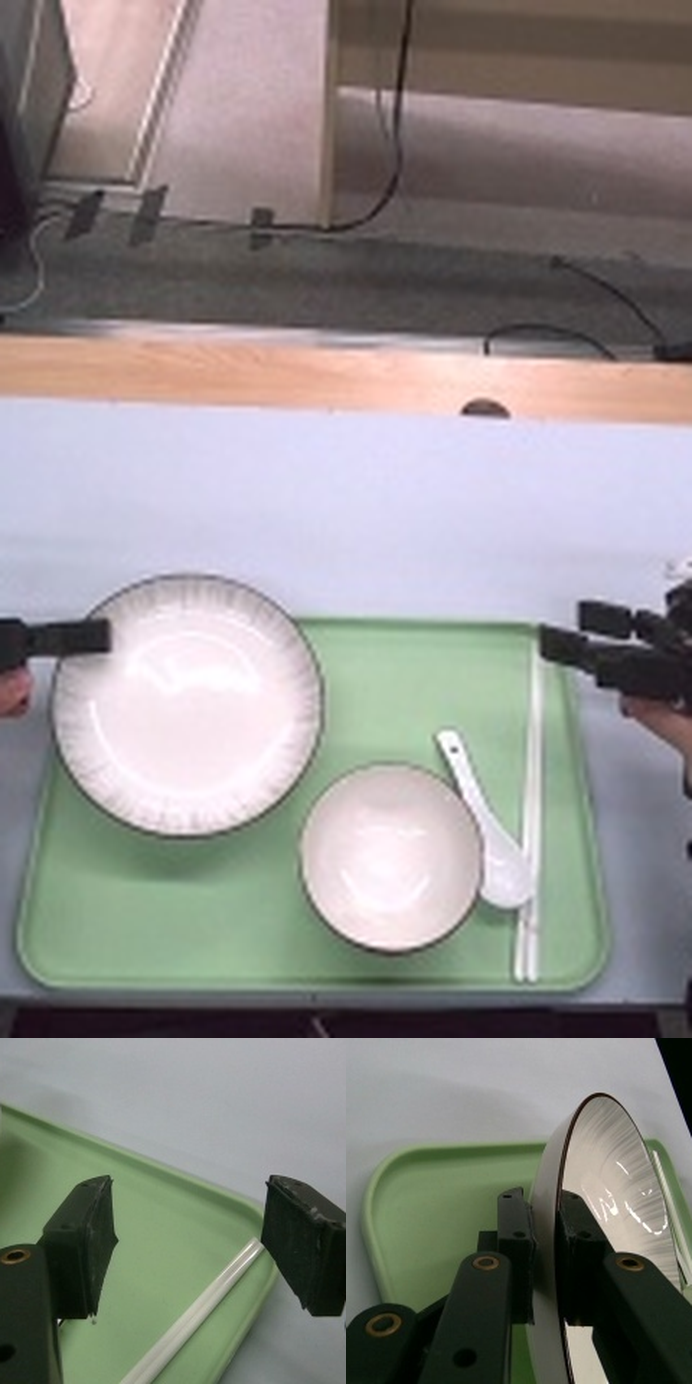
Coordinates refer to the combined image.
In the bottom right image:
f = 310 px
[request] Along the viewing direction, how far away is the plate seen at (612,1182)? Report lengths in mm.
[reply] Roughly 195 millimetres.
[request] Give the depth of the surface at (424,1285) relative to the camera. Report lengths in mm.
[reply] Roughly 138 millimetres.
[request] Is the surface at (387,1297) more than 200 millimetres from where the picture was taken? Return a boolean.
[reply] False
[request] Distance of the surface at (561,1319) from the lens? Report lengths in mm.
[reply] Roughly 81 millimetres.
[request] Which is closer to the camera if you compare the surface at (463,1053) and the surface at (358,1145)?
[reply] The surface at (358,1145).
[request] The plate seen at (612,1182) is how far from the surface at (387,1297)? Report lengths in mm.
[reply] Roughly 142 millimetres.
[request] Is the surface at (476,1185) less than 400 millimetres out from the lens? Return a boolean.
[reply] True
